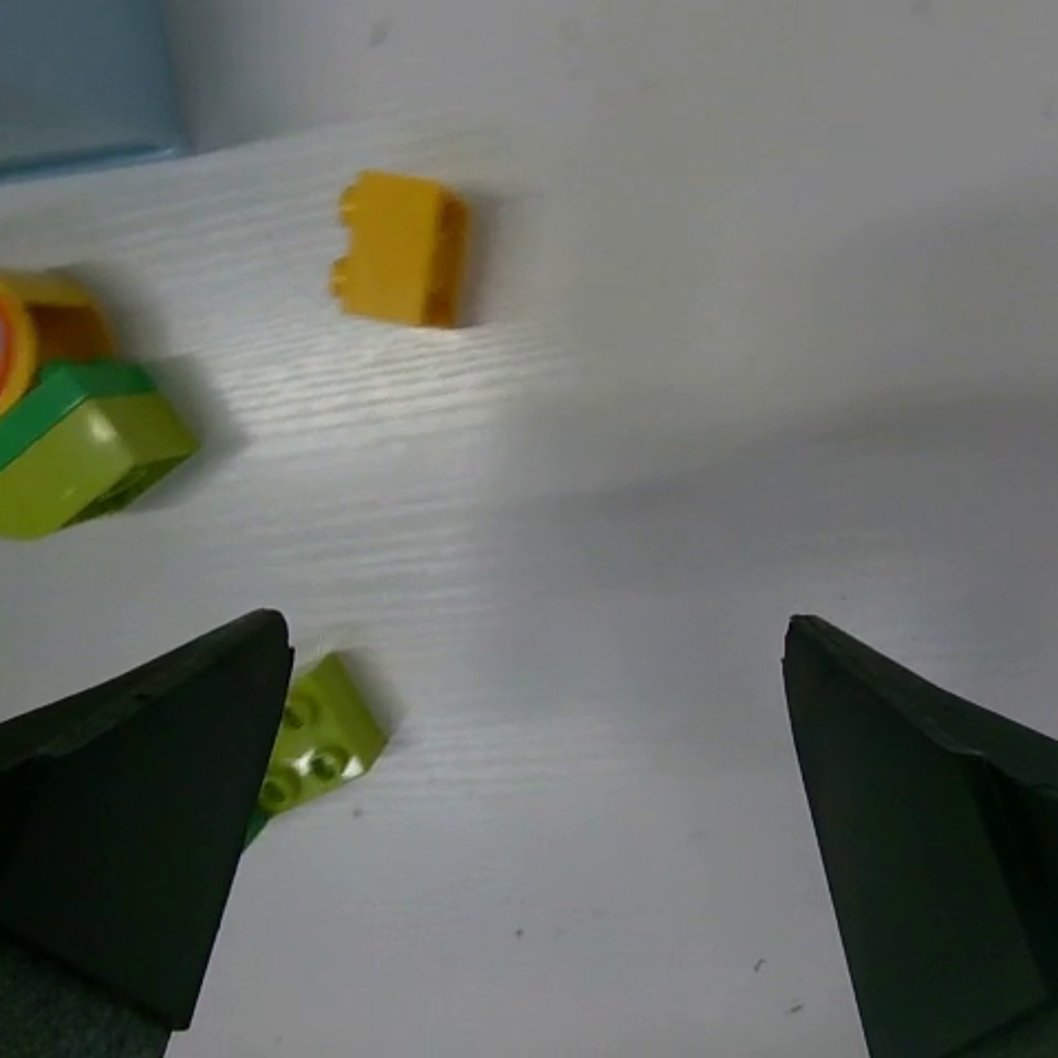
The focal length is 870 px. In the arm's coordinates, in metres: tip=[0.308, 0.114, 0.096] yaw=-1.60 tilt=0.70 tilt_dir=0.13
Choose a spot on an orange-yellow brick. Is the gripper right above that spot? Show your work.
Orange-yellow brick: at (402, 247)
Where the gripper would land: (588, 539)
Error right in the picture ~ -0.038 m
Error up in the picture ~ 0.071 m
Picture right, in the arm's axes = (cos(yaw), sin(yaw)) = (cos(-1.60), sin(-1.60)) = (-0.029, -1.000)
Picture up, in the arm's axes = (-sin(yaw), cos(yaw)) = (1.000, -0.029)
Move = error right * picture right + error up * picture up = -0.038 * (-0.029, -1.000) + 0.071 * (1.000, -0.029) = (0.072, 0.036) m
Goal = tip + move = (0.308, 0.114) + (0.072, 0.036) = (0.380, 0.150) m
Length of the move = sqrt(0.072**2 + 0.036**2) = 0.080 m
Lined up (within 0.02 m)? 0.080 >= 0.02, so no
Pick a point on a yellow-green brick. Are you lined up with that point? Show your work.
Yellow-green brick: at (318, 728)
Where the gripper would land: (588, 539)
Error right in the picture ~ -0.069 m
Error up in the picture ~ -0.048 m
Picture right, in the arm's axes = (cos(yaw), sin(yaw)) = (cos(-1.60), sin(-1.60)) = (-0.029, -1.000)
Picture up, in the arm's axes = (-sin(yaw), cos(yaw)) = (1.000, -0.029)
Move = error right * picture right + error up * picture up = -0.069 * (-0.029, -1.000) + (-0.048) * (1.000, -0.029) = (-0.046, 0.070) m
Goal = tip + move = (0.308, 0.114) + (-0.046, 0.070) = (0.262, 0.184) m
Length of the move = sqrt((-0.046)**2 + 0.070**2) = 0.084 m
Lined up (within 0.02 m)? 0.084 >= 0.02, so no
